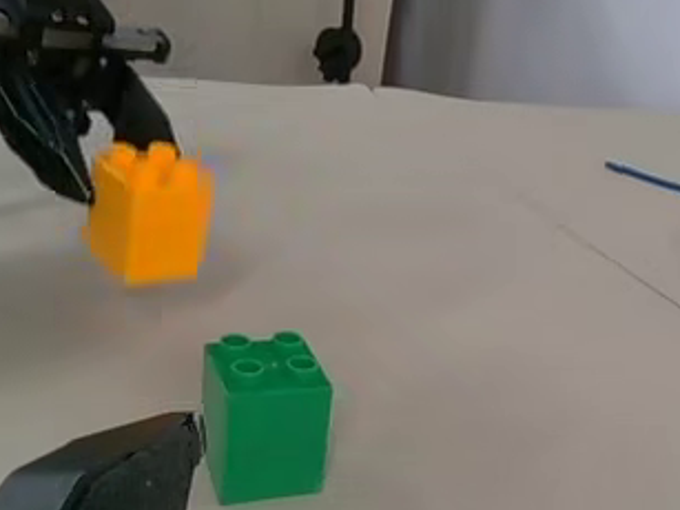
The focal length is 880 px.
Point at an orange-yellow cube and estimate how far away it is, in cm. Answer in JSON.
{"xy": [149, 222], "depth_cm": 31.8}
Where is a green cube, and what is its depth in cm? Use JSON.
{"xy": [266, 384], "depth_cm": 25.3}
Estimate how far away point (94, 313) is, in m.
0.343
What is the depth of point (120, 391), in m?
0.301
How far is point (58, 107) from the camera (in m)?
0.341
